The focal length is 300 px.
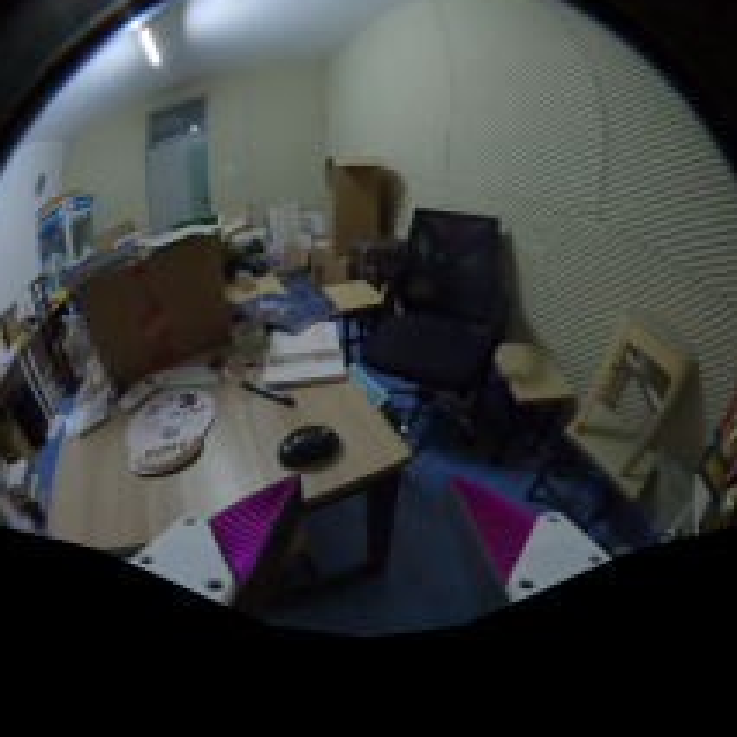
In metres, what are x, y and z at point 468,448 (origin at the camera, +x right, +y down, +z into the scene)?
(0.481, 0.383, 1.366)

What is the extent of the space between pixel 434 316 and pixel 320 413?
1.065m

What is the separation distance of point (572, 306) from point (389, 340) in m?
0.843

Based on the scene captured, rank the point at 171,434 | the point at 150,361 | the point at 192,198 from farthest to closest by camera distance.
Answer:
the point at 192,198, the point at 150,361, the point at 171,434

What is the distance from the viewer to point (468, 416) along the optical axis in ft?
4.857

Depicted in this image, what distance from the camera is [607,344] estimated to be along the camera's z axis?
3.101 feet

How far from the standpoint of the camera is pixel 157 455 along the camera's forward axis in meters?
0.436

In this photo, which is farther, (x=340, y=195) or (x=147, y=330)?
(x=340, y=195)

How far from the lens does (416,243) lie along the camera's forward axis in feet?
4.782

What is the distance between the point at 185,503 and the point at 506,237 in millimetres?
1636

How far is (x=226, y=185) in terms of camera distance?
297.2 cm

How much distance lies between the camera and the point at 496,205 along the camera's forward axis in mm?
1312

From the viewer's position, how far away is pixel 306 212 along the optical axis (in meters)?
3.406

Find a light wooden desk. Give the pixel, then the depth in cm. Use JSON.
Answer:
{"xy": [136, 496], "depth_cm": 37.8}

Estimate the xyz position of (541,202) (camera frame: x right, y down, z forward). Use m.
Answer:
(0.790, -0.751, 1.052)

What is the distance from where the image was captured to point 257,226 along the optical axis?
3.436 m

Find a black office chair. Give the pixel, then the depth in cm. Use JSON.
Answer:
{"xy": [434, 313], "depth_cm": 150.6}

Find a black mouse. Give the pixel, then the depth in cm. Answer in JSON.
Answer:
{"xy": [309, 444], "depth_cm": 45.8}

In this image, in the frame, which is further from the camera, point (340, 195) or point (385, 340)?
point (340, 195)

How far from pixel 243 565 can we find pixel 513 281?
5.226 ft

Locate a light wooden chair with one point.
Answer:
(628, 410)
